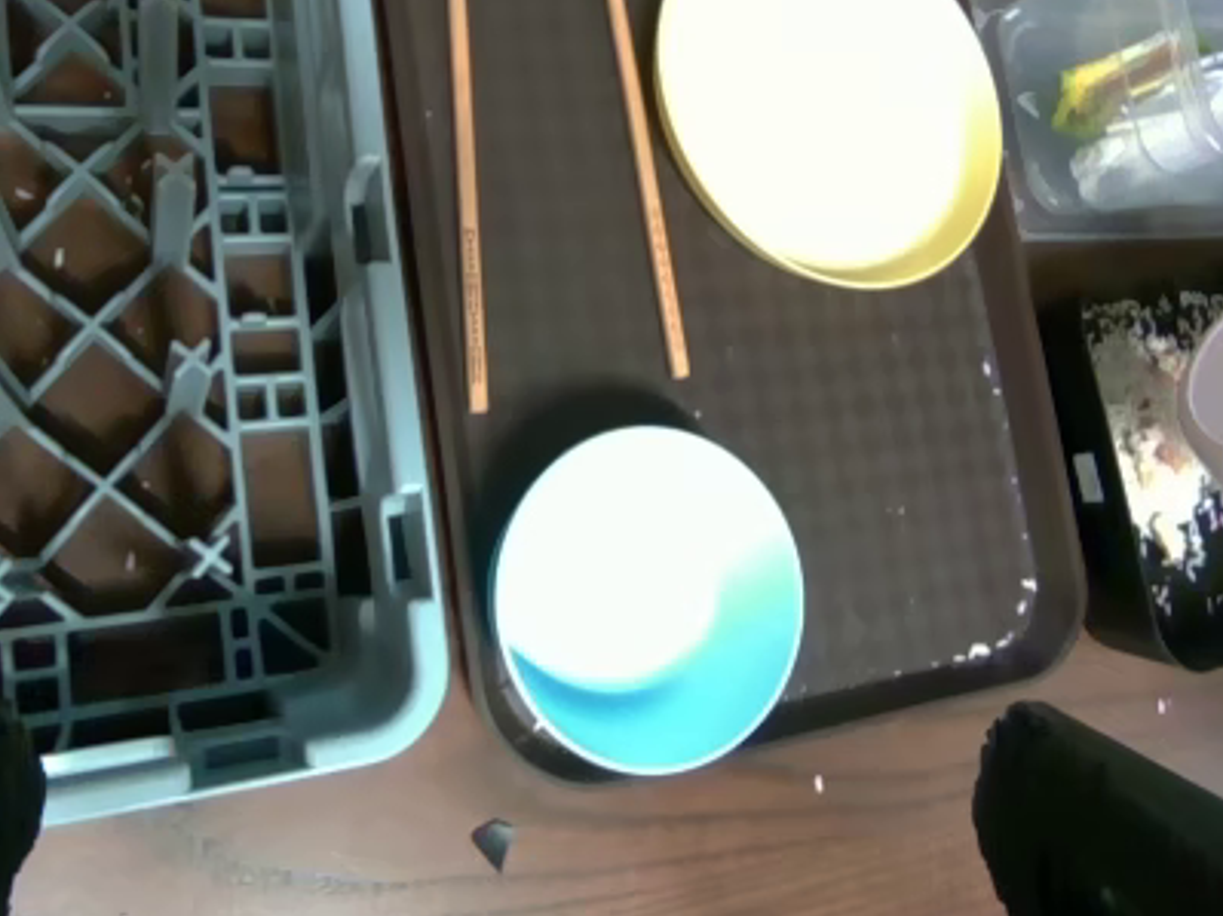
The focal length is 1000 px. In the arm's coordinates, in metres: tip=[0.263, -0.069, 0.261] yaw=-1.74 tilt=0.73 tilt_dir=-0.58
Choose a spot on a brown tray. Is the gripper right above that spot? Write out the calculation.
Brown tray: pixel (865, 390)
Going straight down, the gripper lands at: (229, 650)
Offset right in the image ≈ 0.272 m
Offset up in the image ≈ 0.112 m
Image right, in the arm's axes = (cos(yaw), sin(yaw)) = (cos(-1.74), sin(-1.74)) = (-0.168, -0.986)
Image up, in the arm's axes = (-sin(yaw), cos(yaw)) = (0.986, -0.168)
Move = offset right × image right + offset up × image up = 0.272 × (-0.168, -0.986) + 0.112 × (0.986, -0.168) = (0.065, -0.287) m
New position = tip + move = (0.263, -0.069) + (0.065, -0.287) = (0.328, -0.356) m
Length of the move = √(0.065² + (-0.287)²) = 0.294 m
Lined up (within 0.02 m)? 0.294 ≥ 0.02, so no
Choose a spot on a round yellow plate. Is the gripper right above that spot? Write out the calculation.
Round yellow plate: pixel (826, 75)
Going straight down, the gripper lands at: (229, 650)
Offset right in the image ≈ 0.257 m
Offset up in the image ≈ 0.262 m
Image right, in the arm's axes = (cos(yaw), sin(yaw)) = (cos(-1.74), sin(-1.74)) = (-0.168, -0.986)
Image up, in the arm's axes = (-sin(yaw), cos(yaw)) = (0.986, -0.168)
Move = offset right × image right + offset up × image up = 0.257 × (-0.168, -0.986) + 0.262 × (0.986, -0.168) = (0.215, -0.297) m
New position = tip + move = (0.263, -0.069) + (0.215, -0.297) = (0.478, -0.366) m
Length of the move = √(0.215² + (-0.297)²) = 0.367 m
Lined up (within 0.02 m)? 0.367 ≥ 0.02, so no
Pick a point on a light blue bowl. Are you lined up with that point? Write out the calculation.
Light blue bowl: pixel (648, 562)
Going straight down, the gripper lands at: (229, 650)
Offset right in the image ≈ 0.157 m
Offset up in the image ≈ 0.033 m
Image right, in the arm's axes = (cos(yaw), sin(yaw)) = (cos(-1.74), sin(-1.74)) = (-0.168, -0.986)
Image up, in the arm's axes = (-sin(yaw), cos(yaw)) = (0.986, -0.168)
Move = offset right × image right + offset up × image up = 0.157 × (-0.168, -0.986) + 0.033 × (0.986, -0.168) = (0.006, -0.160) m
New position = tip + move = (0.263, -0.069) + (0.006, -0.160) = (0.269, -0.229) m
Length of the move = √(0.006² + (-0.160)²) = 0.160 m
Lined up (within 0.02 m)? 0.160 ≥ 0.02, so no
